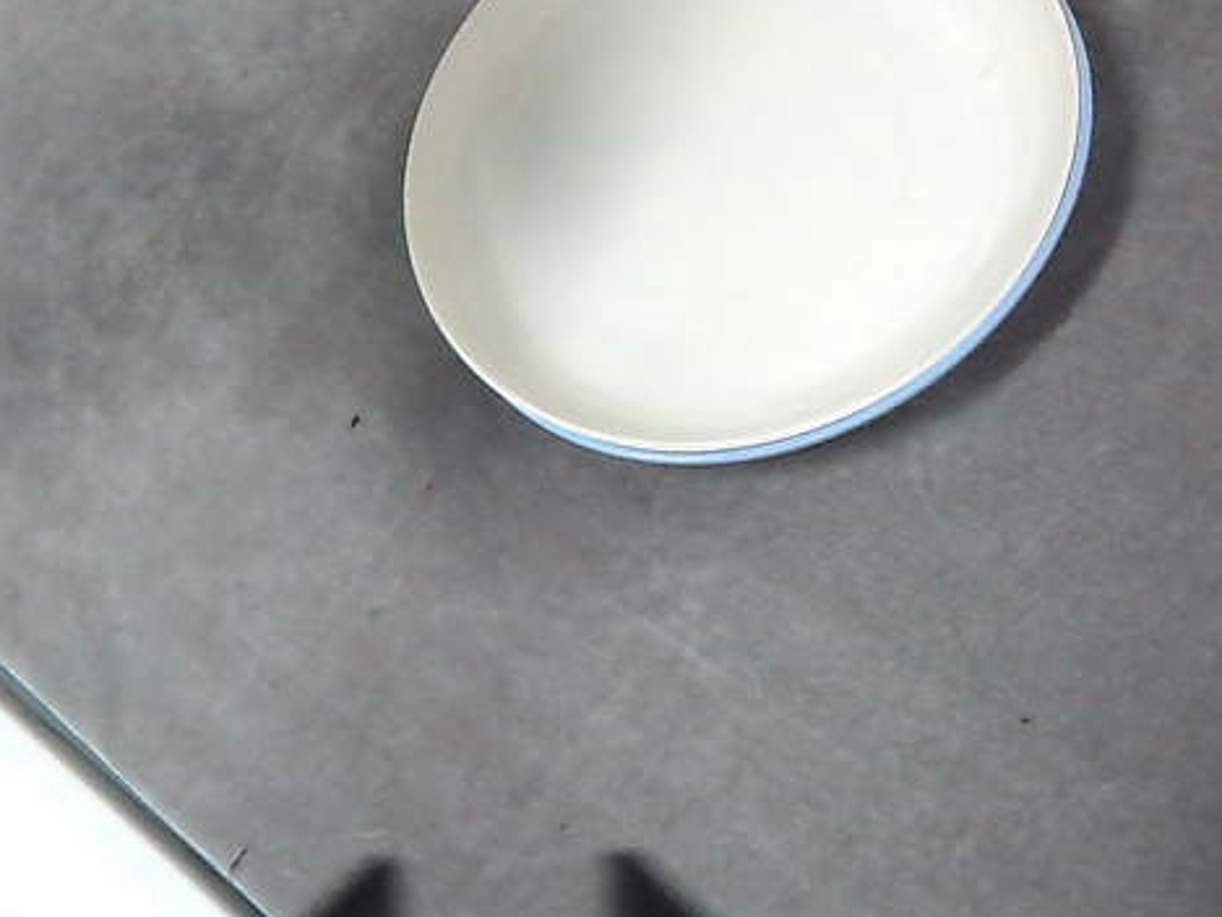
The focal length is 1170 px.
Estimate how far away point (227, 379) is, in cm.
45.1
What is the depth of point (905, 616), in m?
0.328
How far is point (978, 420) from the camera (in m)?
0.335
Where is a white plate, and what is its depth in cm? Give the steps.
Location: (738, 201)
Endpoints: (405, 227), (1064, 227)
Apparent size = 1064 - 405 = 659 px
Real size ≈ 20.4 cm
Depth = focal length × real size / apparent size = 1170 × 20.4 / 659 = 36.2 cm
